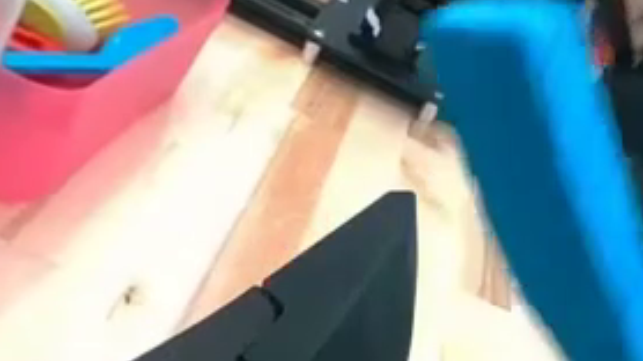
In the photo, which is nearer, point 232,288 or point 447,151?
point 232,288

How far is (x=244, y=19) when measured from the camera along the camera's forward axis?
61.3cm

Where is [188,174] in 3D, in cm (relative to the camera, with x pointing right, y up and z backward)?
(-6.9, 0.4, -42.7)

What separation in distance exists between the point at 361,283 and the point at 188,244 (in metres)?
0.314

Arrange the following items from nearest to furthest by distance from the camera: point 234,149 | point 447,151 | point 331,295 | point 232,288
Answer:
point 331,295
point 232,288
point 234,149
point 447,151

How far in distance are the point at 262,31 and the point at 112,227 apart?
28.1cm

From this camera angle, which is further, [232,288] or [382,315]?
[232,288]

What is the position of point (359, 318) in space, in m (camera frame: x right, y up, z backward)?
(0.004, -0.013, -0.076)

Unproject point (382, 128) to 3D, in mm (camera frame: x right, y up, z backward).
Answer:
(47, 39, -566)

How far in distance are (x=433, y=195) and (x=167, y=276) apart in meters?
0.215

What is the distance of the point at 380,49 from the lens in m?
0.612

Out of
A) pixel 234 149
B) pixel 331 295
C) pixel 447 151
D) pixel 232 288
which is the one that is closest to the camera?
pixel 331 295

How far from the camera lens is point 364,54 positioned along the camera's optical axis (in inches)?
23.73

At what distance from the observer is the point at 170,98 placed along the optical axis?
1.568ft

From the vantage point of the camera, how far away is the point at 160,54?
39.9 cm

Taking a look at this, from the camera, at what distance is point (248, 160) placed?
1.511 feet

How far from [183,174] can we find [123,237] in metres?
0.064

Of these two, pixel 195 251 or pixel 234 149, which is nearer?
pixel 195 251

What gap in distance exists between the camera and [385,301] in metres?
0.086

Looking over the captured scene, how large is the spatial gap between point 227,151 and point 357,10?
10.51 inches

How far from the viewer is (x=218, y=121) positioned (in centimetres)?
47.9

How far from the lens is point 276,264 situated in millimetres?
396

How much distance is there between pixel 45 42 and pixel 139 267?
161 mm
